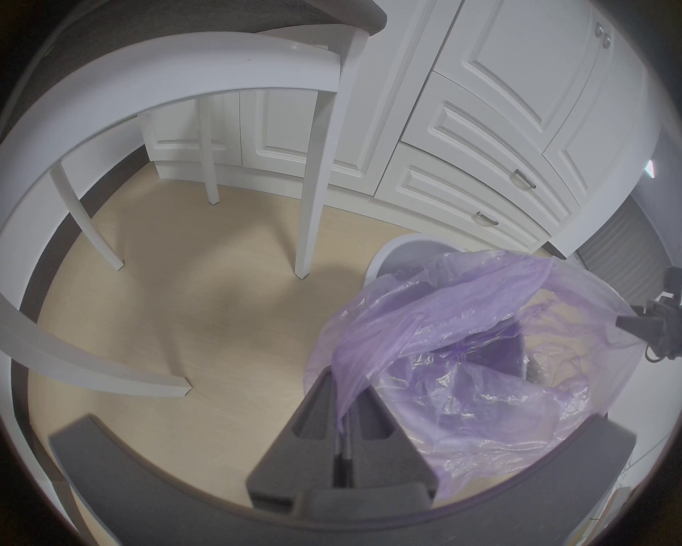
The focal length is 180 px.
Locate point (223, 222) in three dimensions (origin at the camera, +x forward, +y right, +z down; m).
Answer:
(0.441, -0.320, -0.141)

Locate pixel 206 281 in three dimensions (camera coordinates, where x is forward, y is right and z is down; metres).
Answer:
(0.346, -0.294, 0.016)

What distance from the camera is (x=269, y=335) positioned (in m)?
0.328

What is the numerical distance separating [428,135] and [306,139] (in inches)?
11.79

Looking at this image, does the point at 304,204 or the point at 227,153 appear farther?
the point at 227,153

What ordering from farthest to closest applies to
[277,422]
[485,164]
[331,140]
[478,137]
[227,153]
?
[227,153], [485,164], [478,137], [277,422], [331,140]

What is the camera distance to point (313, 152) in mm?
192

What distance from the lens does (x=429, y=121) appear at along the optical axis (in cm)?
32.0

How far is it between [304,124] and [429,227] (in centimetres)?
50.7

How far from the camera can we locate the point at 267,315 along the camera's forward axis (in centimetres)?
34.8

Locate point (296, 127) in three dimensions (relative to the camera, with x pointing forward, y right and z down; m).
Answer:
(0.367, -0.110, -0.356)

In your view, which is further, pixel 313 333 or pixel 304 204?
pixel 313 333

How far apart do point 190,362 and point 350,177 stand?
1.856ft

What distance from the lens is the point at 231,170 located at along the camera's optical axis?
0.470 metres

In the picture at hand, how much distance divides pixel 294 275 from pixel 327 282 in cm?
7.7

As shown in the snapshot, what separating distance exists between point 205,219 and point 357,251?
439 millimetres

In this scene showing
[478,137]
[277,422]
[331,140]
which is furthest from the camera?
[478,137]

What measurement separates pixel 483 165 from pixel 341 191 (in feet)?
1.358

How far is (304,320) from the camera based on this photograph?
36.3cm

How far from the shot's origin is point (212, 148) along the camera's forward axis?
0.396 metres

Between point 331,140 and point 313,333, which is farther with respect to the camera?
point 313,333

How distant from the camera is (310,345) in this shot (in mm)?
339

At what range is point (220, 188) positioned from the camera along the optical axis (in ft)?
1.663
